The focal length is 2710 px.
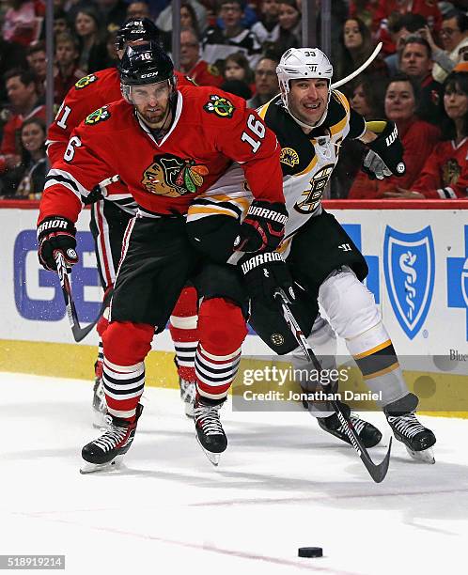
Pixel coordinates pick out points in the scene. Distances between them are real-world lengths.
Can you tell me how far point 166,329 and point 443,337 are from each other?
2214 mm

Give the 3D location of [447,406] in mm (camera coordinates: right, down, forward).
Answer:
(811, 451, 10297)

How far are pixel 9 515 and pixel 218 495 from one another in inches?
30.2

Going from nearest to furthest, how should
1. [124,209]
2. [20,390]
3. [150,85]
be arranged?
[150,85] → [124,209] → [20,390]

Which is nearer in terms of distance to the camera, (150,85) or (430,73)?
(150,85)

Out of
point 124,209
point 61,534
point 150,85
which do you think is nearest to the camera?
point 61,534

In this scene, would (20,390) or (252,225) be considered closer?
(252,225)

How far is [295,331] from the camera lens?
331 inches

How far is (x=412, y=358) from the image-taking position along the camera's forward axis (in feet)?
34.6

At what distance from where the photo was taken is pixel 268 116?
28.7 feet

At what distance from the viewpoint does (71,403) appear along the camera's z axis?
11.6 meters

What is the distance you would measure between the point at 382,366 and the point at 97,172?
1.07 metres

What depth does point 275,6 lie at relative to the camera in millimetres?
12437

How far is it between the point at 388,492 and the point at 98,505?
33.6 inches

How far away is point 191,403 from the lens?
412 inches

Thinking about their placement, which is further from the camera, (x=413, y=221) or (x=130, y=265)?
(x=413, y=221)

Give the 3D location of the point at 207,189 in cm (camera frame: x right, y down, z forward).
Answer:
(-8, -31, 853)

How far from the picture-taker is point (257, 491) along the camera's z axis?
25.3 feet

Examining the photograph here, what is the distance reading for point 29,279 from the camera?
13234mm

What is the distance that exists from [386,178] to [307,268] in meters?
1.68

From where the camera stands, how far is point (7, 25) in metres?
14.9

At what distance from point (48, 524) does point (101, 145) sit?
1.83 metres

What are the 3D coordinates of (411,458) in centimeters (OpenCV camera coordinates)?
(57, 55, 871)
